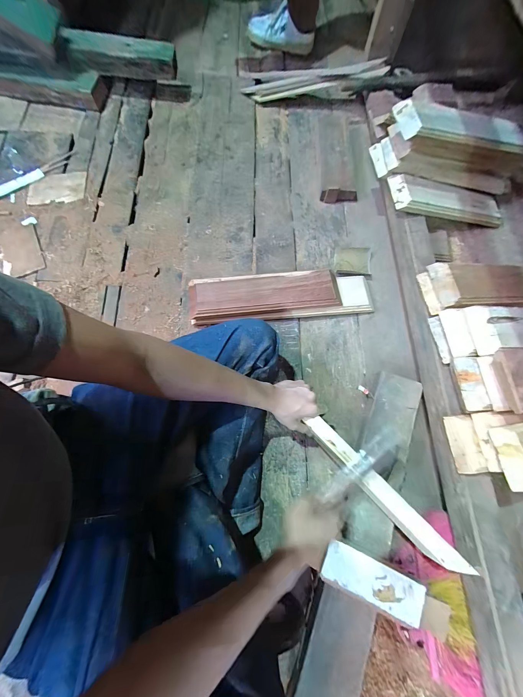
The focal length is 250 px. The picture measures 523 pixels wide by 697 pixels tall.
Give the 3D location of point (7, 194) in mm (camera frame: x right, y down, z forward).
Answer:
(-757, -461, 757)

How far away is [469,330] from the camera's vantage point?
0.527 metres

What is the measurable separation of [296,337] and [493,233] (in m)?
0.686

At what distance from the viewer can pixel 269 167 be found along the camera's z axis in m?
0.842

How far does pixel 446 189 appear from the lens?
0.685 m

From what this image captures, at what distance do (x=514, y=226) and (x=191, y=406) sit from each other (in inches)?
41.52

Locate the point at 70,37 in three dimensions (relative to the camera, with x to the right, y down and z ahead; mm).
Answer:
(-656, -1067, 869)

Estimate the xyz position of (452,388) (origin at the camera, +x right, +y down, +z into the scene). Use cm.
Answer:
(42.1, 8.8, 55.8)

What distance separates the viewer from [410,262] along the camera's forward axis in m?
0.632

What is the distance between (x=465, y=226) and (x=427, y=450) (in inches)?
25.88

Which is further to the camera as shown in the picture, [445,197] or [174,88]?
[174,88]

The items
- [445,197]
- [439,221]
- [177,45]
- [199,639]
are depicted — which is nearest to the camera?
[199,639]

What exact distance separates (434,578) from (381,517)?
5.94 inches

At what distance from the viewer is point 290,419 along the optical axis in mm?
486

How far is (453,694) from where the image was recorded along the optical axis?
45.4cm

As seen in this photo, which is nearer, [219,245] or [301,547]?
[301,547]

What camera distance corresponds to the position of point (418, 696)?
1.478 feet

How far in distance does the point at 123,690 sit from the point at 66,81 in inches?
58.30

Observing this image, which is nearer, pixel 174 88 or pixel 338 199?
pixel 338 199

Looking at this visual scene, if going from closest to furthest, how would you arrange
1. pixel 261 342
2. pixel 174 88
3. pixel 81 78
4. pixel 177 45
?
pixel 261 342, pixel 81 78, pixel 174 88, pixel 177 45

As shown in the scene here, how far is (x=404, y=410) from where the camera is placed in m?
0.564

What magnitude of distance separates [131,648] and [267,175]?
3.462 ft

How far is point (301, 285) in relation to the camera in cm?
65.0
